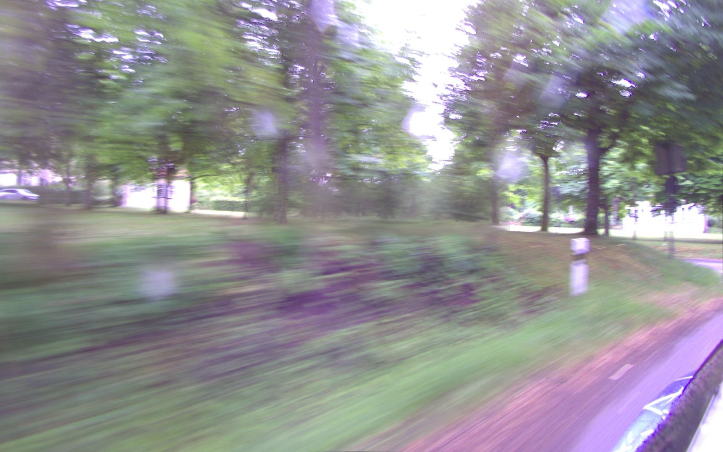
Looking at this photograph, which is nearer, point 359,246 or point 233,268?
point 233,268

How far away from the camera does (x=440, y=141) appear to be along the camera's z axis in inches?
298

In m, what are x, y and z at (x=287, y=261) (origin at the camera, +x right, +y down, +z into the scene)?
(-0.97, 0.54, 5.24)

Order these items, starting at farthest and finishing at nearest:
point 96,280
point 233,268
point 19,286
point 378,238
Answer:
1. point 378,238
2. point 233,268
3. point 96,280
4. point 19,286

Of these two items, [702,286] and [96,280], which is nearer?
[96,280]

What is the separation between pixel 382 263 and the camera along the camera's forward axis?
21.0 feet

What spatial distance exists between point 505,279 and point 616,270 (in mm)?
3708

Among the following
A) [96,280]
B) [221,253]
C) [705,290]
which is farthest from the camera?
[705,290]

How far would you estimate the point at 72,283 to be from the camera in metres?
3.75

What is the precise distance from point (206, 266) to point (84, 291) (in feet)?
4.12

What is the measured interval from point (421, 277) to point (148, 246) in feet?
14.2

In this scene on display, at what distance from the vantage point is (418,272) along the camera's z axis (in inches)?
270

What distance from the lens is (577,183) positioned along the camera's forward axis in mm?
28797

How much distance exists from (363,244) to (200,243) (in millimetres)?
2868

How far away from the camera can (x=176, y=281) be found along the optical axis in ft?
14.3

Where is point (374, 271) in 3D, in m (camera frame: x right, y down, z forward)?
(0.29, 0.78, 6.18)

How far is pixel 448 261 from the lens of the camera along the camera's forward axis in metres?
6.74

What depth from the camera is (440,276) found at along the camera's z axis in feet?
22.7

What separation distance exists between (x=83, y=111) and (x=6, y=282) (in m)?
2.95

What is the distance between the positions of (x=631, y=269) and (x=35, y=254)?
1132cm

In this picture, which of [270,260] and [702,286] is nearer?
[270,260]

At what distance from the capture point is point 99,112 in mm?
5610

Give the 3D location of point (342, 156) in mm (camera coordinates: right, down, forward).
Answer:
(-1210, -5254, 31271)
